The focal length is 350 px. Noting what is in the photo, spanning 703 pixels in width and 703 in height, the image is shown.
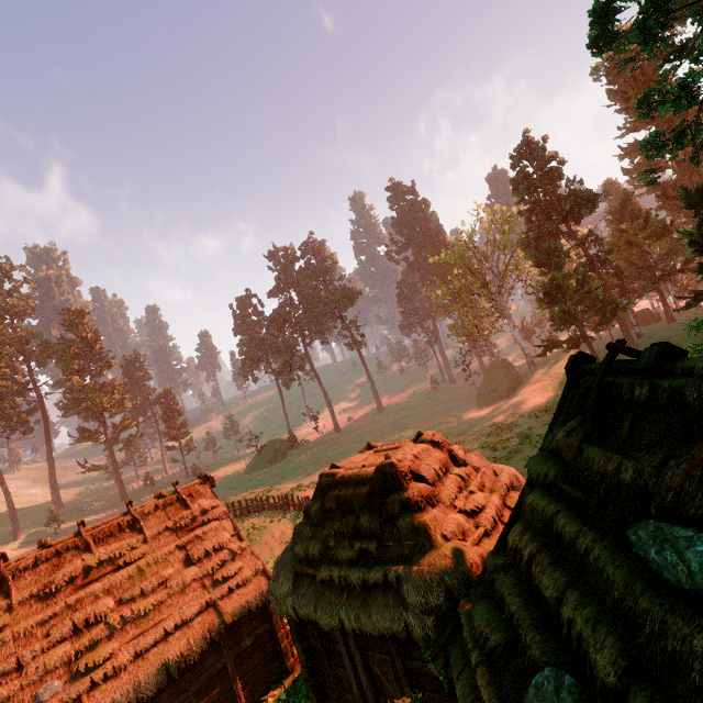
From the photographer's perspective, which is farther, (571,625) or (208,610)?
(208,610)

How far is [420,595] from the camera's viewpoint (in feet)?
25.2

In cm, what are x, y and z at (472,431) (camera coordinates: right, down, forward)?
(1249, 819, 3616)

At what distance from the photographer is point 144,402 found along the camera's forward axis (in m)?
64.1

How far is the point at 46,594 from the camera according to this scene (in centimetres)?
1205

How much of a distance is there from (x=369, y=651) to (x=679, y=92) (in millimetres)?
29879

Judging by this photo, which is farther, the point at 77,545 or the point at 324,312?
the point at 324,312

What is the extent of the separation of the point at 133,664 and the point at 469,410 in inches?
1627

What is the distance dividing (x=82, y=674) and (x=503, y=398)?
43293mm

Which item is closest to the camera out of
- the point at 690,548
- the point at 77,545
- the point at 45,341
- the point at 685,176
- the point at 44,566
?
the point at 690,548

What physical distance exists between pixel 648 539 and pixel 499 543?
12.5 feet

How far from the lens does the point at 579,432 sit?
596 cm

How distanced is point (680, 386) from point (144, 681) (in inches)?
615

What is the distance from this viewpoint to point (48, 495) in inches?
2611

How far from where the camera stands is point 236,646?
1299 centimetres

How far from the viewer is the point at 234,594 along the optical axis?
1341 cm

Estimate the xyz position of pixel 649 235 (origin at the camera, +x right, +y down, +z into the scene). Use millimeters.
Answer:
(35449, -13775, 41781)

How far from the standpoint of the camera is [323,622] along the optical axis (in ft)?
30.1

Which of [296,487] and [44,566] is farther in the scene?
[296,487]

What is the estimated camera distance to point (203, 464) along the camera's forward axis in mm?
68125

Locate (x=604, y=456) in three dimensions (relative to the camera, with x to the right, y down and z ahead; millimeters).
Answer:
(3607, 1495, 5008)

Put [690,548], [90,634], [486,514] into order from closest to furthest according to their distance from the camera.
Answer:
[690,548]
[486,514]
[90,634]

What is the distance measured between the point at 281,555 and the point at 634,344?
3881 cm
